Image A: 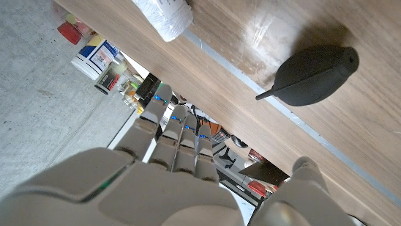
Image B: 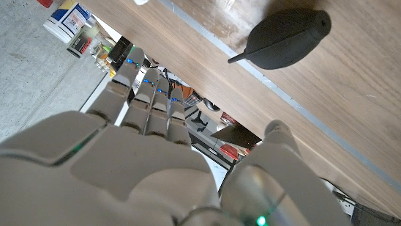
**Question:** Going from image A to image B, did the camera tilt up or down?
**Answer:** down

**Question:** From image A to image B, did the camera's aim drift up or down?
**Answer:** down

